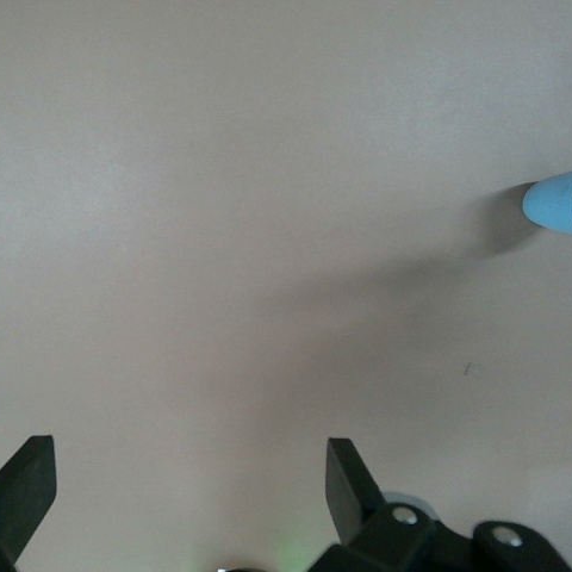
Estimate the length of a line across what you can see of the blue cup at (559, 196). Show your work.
Real size ≈ 6.4 cm
Edge pixels: (559, 175), (559, 231)
Apparent size = 231 - 175 = 56 px
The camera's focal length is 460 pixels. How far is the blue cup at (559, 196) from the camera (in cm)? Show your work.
Depth = focal length × real size / apparent size = 460 × 6.4 / 56 = 52.6 cm
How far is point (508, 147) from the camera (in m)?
0.577
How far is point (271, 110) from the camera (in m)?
0.567
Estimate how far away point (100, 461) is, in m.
0.657
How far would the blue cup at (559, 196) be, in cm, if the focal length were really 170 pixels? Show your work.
Depth = focal length × real size / apparent size = 170 × 6.4 / 56 = 19.4 cm
